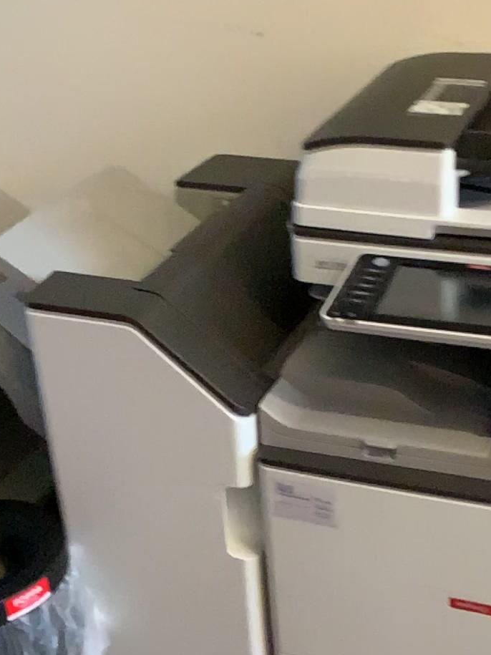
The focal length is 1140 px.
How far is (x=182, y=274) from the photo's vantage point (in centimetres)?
157

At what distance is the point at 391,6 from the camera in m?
1.82

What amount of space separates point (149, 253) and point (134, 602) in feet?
1.69

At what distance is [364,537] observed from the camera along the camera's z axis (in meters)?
1.45

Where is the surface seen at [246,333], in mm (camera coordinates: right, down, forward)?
(2, 8, 1556)

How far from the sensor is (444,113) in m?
1.48

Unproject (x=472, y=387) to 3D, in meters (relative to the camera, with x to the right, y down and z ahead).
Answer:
(0.29, 0.08, 1.45)

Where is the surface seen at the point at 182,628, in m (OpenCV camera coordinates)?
(-0.09, 0.44, 1.67)

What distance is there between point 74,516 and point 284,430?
15.2 inches

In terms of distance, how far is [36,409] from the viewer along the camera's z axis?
5.59 feet

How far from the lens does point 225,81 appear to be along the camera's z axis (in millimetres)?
1990

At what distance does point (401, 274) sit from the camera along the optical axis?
1.43 m

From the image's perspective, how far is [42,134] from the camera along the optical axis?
7.17 feet

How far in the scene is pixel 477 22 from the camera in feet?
5.85
